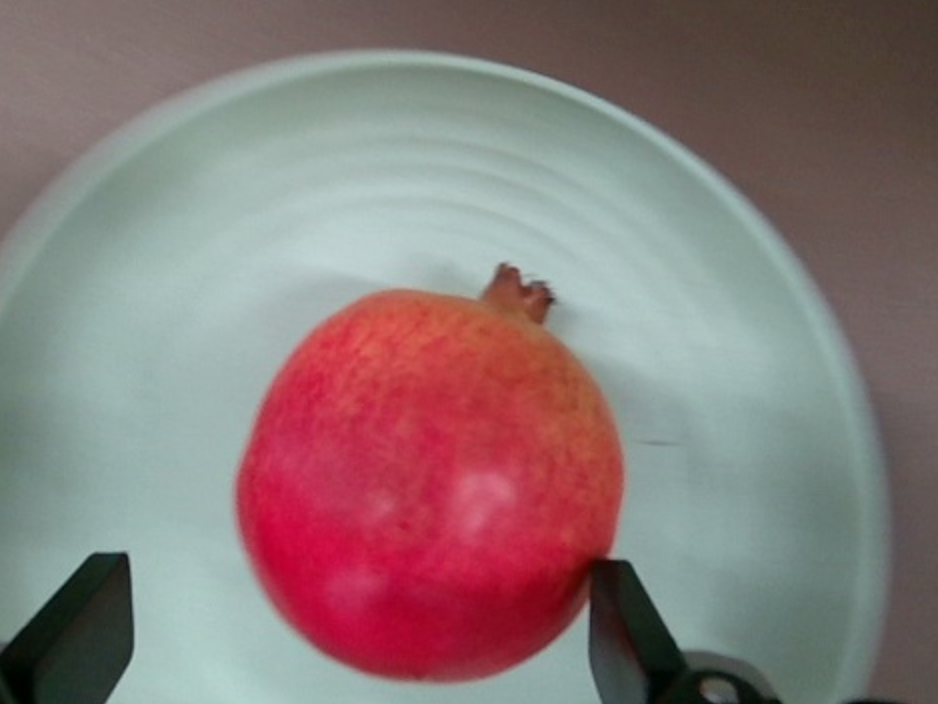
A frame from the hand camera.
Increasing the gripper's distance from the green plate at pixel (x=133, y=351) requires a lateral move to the right.
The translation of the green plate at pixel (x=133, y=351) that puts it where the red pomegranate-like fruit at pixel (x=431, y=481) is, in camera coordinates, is 7.8 cm to the right, 1.7 cm down and 7.1 cm back.
